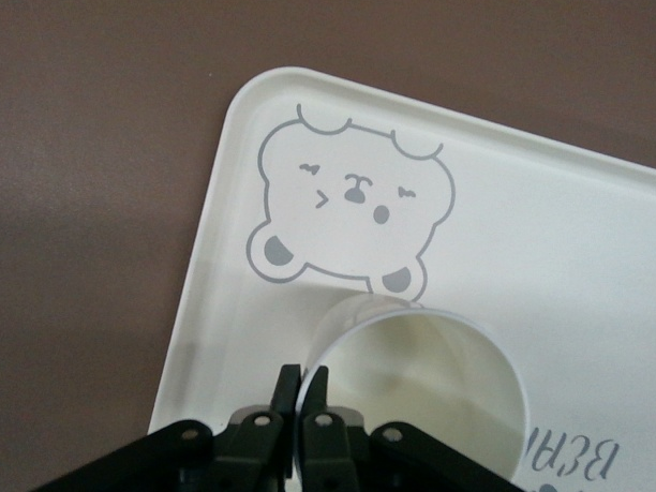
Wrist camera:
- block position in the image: block not visible
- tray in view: yes
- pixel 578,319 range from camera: 224 mm
